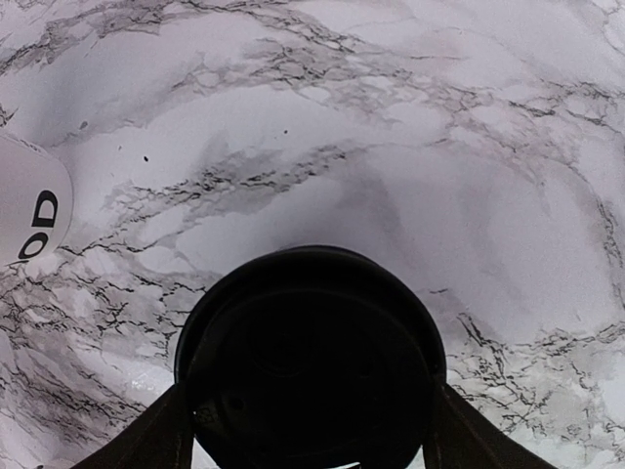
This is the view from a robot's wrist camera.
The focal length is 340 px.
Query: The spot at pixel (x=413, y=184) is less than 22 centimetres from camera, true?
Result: yep
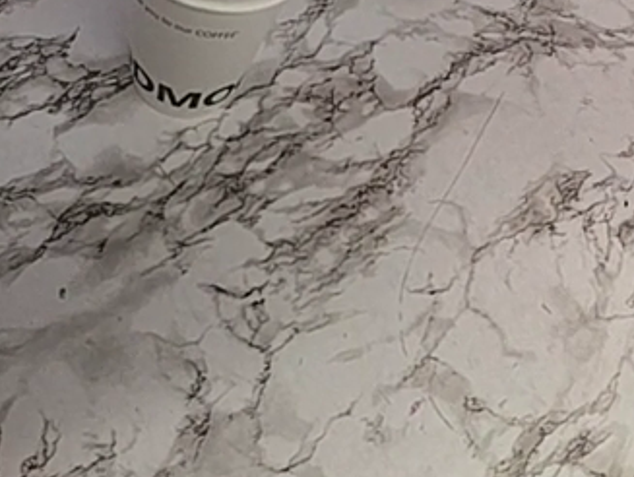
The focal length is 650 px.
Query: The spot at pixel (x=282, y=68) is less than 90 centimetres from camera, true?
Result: yep
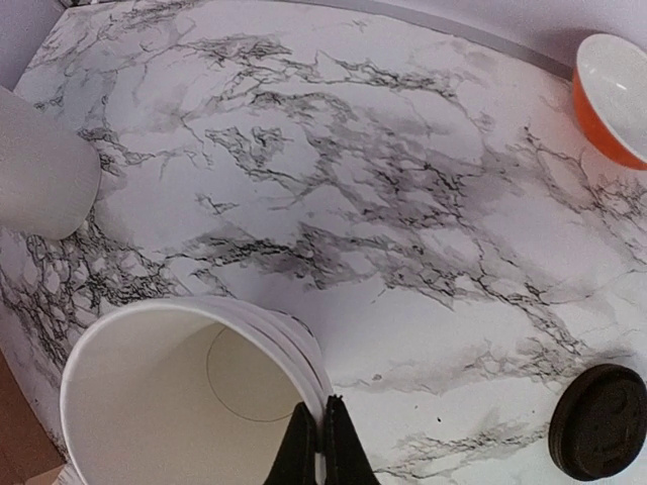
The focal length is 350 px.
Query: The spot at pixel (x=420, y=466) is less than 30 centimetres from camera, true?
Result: yep
